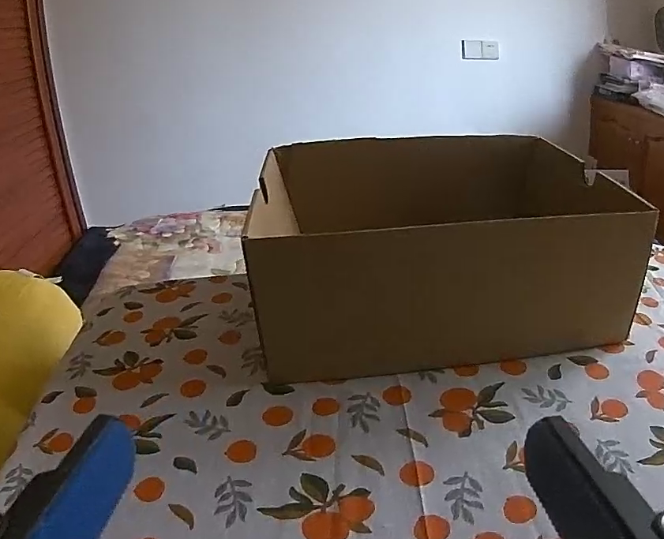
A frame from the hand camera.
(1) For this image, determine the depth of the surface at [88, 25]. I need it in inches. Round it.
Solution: 69 inches or so.
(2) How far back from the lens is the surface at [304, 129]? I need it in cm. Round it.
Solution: I'd estimate 206 centimeters.
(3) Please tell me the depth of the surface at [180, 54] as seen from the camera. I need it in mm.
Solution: I'd say 1858 millimeters.
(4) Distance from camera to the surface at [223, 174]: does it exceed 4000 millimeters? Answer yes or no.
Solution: No
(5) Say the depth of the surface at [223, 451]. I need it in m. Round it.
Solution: Close to 0.30 meters.
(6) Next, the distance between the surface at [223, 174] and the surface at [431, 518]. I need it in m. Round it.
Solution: About 2.04 meters.
